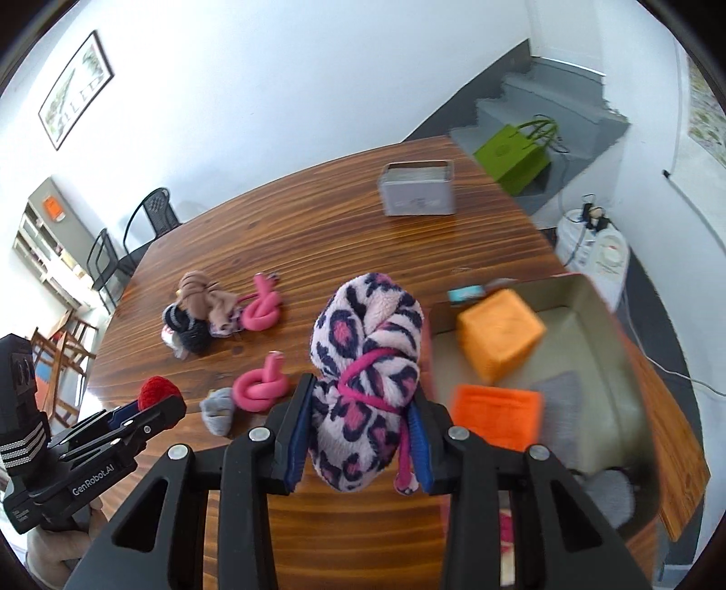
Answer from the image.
Between the surface at (239, 444) and the surface at (146, 236), the one closer to the camera is the surface at (239, 444).
The distance of the surface at (166, 291) from the surface at (326, 402) is about 23.1 inches.
The depth of the surface at (499, 367) is 7.7 inches.
The surface at (144, 285) has a depth from the camera of 22.8 inches.
The distance from the surface at (239, 444) to the surface at (161, 123) is 92.6 inches.
Judging by eye, the surface at (166, 291) is 20.1 inches from the camera.
